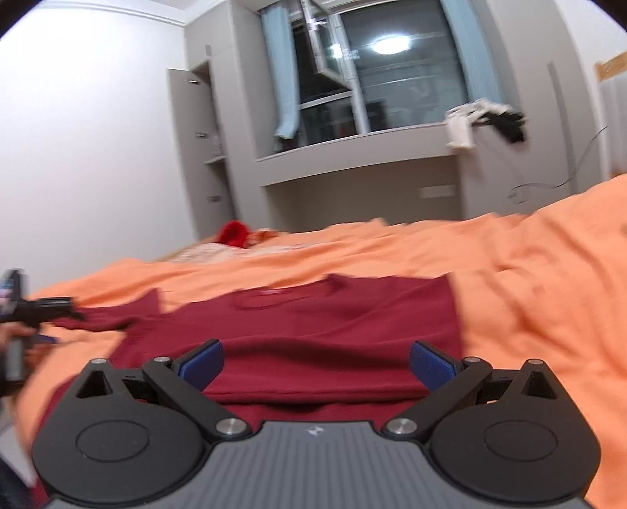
the maroon shirt seen at (333, 329) depth: 0.31 metres.
point (225, 34) depth: 1.64 metres.
point (421, 203) depth: 2.08 metres.
